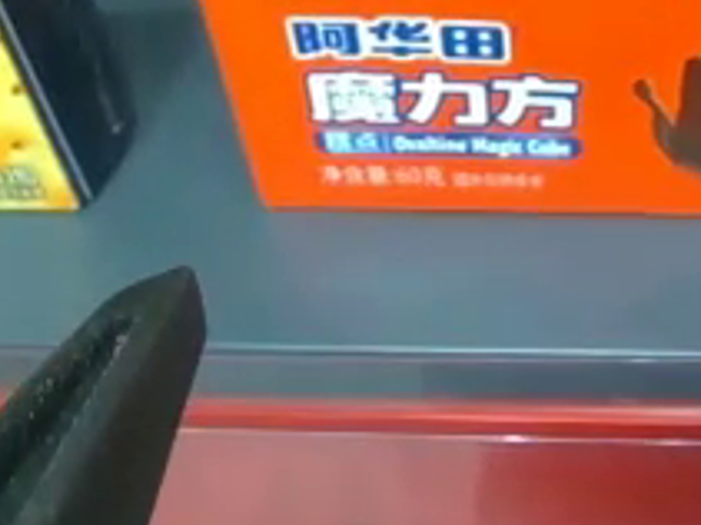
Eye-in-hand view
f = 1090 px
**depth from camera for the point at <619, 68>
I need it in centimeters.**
21.2

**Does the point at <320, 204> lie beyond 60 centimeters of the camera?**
no

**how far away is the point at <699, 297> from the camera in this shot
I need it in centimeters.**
22.0

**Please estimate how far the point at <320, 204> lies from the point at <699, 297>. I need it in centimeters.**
8.6

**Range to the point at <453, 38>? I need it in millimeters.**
213

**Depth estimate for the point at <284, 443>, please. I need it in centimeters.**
21.6

